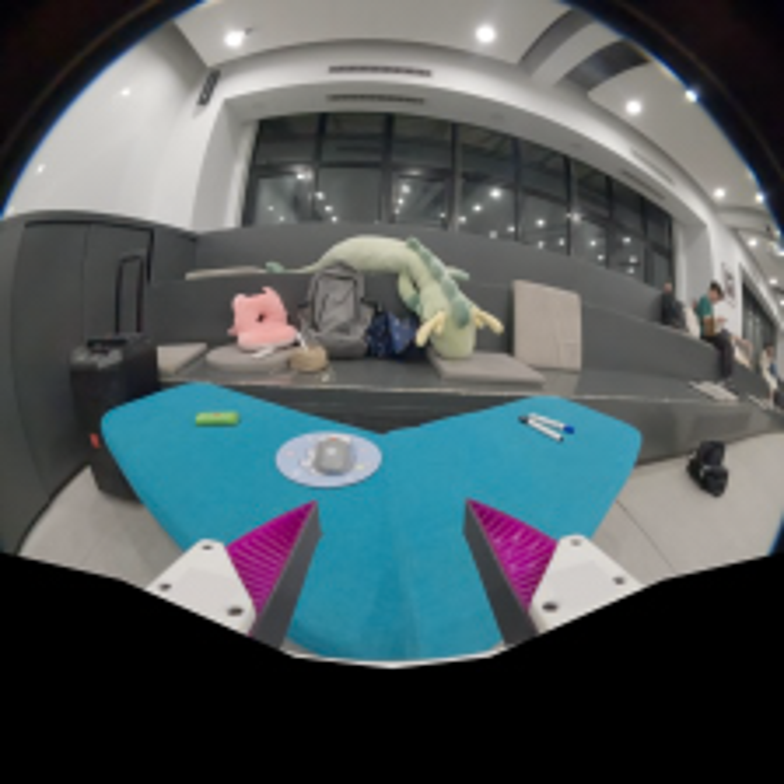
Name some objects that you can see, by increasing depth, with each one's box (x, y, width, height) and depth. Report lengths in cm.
1. gray computer mouse: [312, 438, 42, 38], 50.6 cm
2. light blue round plate: [276, 430, 106, 56], 53.5 cm
3. beige cushion: [158, 343, 48, 31], 109.1 cm
4. beige cushion: [206, 343, 88, 31], 113.5 cm
5. beige cushion: [427, 350, 119, 35], 127.3 cm
6. green dragon plush toy: [266, 234, 238, 126], 131.1 cm
7. gray backpack: [298, 262, 76, 98], 133.4 cm
8. dark blue bag: [368, 308, 52, 49], 137.7 cm
9. pink plush toy: [228, 287, 70, 63], 139.7 cm
10. beige cushion: [514, 280, 67, 91], 150.4 cm

